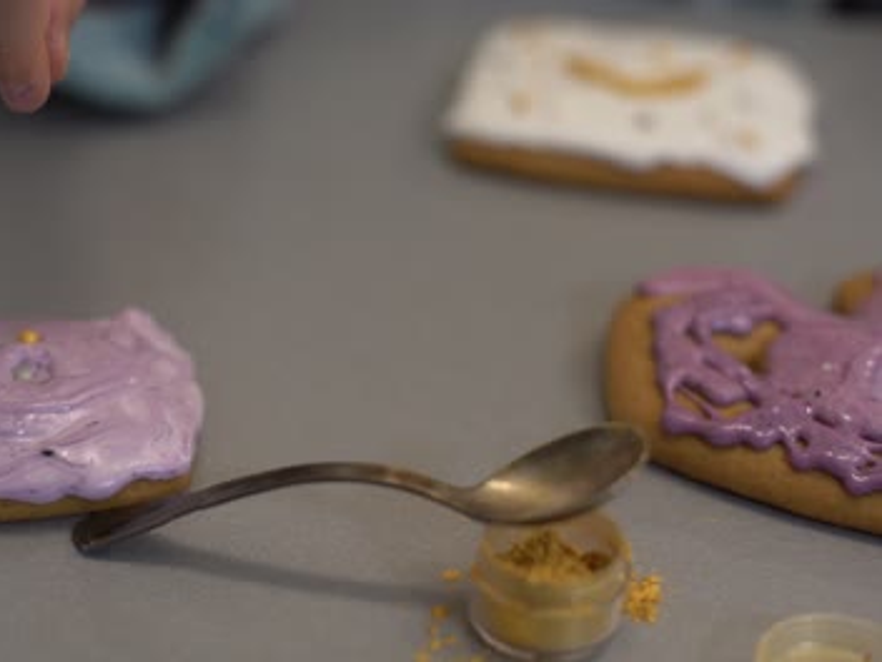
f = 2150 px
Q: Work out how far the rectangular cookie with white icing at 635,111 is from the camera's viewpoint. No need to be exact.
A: Approximately 66 cm.
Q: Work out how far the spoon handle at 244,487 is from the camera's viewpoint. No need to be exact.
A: Approximately 49 cm.
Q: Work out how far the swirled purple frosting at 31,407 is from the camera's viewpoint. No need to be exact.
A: Approximately 51 cm.
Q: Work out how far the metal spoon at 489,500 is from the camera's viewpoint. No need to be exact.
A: Approximately 48 cm.
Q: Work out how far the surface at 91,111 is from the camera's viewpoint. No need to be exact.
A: Approximately 68 cm.
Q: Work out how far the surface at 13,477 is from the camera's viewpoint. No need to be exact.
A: Approximately 50 cm.
